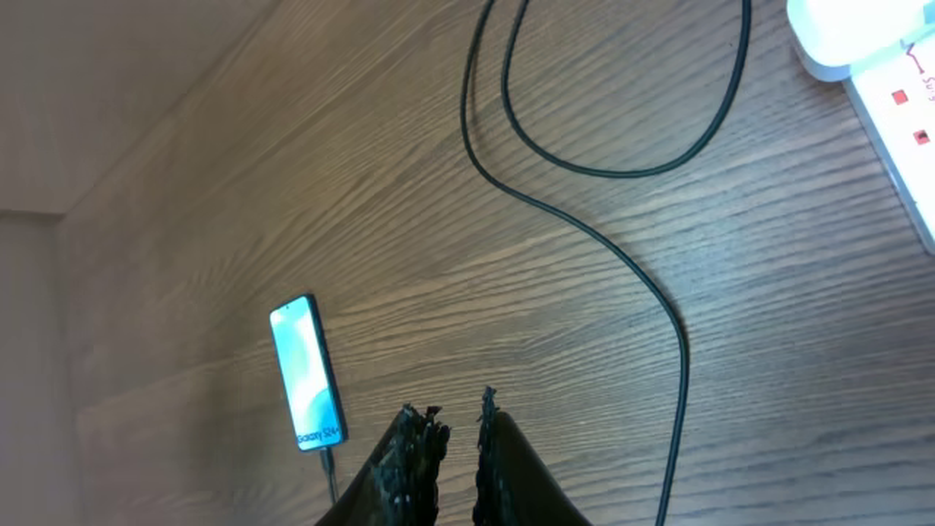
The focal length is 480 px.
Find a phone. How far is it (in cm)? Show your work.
Pixel: (313, 396)
Edge pixels: (290, 301), (324, 446)
Span in the image = sqrt((324 - 290)^2 + (446 - 301)^2) = 149 px
Physical span: about 15.7 cm
Depth = focal length * physical span / span in the image = 480 * 15.7 / 149 = 50.6 cm
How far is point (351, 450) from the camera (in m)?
0.48
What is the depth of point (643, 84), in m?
0.32
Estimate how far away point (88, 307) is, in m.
0.86
